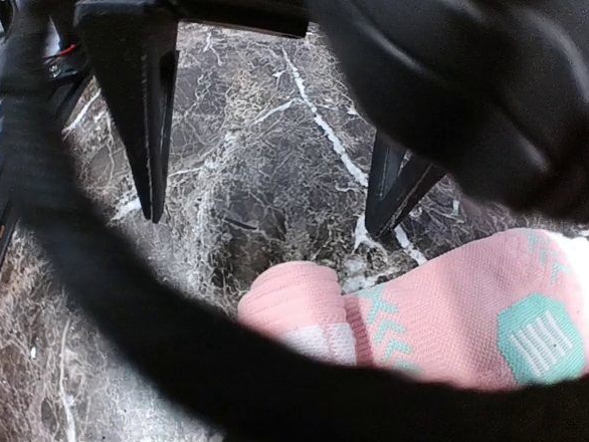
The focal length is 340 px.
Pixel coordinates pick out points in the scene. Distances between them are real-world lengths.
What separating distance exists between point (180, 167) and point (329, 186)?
0.085 m

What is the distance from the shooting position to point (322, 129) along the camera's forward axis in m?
0.207

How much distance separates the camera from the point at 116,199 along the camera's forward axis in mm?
175

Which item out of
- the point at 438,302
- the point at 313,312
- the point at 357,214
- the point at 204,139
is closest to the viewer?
the point at 313,312

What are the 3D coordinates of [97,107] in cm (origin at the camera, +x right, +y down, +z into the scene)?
(-15.6, -9.0, 23.3)

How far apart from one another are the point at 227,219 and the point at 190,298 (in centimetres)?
4.4

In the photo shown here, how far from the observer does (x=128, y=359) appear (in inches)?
4.84

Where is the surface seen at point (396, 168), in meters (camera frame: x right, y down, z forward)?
(0.044, -0.023, 0.143)

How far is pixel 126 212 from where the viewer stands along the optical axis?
0.169 metres

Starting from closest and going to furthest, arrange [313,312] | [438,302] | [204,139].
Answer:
[313,312], [438,302], [204,139]

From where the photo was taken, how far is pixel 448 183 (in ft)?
0.591

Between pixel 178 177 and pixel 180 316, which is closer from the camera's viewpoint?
pixel 180 316

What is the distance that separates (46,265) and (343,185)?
164 millimetres

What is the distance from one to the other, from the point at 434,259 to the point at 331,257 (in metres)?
0.046

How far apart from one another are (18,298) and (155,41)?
15.0 cm

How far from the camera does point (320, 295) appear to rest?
0.348 feet

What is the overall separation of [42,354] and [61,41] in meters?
0.346

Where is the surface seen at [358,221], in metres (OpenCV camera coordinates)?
(0.031, 0.000, 0.165)

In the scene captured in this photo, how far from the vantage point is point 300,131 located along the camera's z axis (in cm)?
20.6

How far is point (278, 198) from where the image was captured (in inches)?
6.83

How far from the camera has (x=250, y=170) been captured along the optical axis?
186 millimetres

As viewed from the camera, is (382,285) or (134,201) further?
(134,201)
